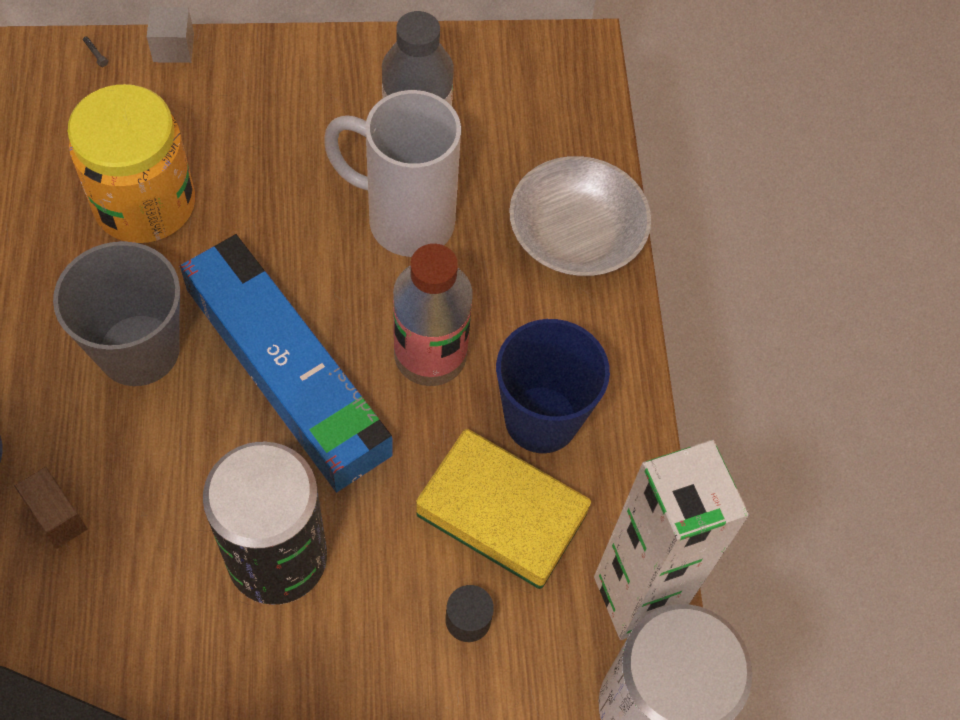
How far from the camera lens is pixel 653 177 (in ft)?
6.300

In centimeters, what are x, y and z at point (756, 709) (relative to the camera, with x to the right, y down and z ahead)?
(33.4, 42.2, 157.2)

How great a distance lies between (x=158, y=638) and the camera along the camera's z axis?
835 mm

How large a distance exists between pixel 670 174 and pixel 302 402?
3.816 feet

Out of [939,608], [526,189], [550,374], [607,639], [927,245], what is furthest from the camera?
[927,245]

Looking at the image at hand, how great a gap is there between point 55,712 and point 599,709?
1.109ft

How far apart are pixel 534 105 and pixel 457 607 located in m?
0.427

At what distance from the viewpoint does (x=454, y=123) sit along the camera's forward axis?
897 mm

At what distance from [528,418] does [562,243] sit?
7.58 inches

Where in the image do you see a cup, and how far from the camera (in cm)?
[122,310], 92.6 cm

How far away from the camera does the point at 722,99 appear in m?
1.993

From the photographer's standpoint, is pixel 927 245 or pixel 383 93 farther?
pixel 927 245

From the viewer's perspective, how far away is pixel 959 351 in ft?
5.948

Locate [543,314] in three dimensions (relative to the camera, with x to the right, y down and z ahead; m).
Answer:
(0.047, -0.034, 0.958)

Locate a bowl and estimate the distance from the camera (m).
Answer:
[580,216], 0.994 m

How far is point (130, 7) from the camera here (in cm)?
123.1

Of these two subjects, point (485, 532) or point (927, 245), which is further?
point (927, 245)

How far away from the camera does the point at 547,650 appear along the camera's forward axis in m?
0.844

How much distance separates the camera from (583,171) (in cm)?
99.8
